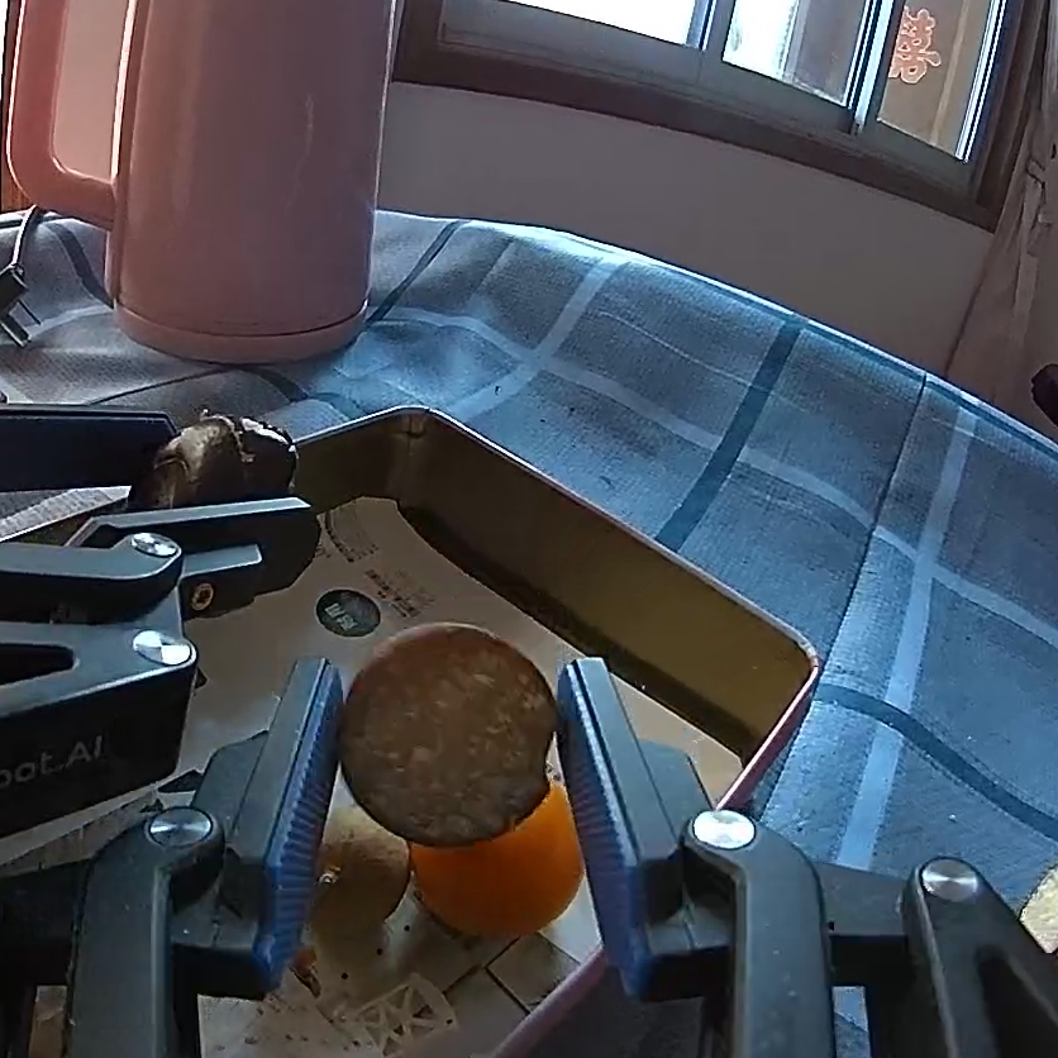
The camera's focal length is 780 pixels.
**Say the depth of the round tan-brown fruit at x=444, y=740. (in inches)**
The round tan-brown fruit at x=444, y=740 sits about 4.0 inches away.

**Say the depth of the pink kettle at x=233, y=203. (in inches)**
The pink kettle at x=233, y=203 sits about 13.0 inches away.

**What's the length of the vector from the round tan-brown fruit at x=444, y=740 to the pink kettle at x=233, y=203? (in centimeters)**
Approximately 29.6 centimeters.

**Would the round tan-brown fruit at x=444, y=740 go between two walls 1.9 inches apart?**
yes

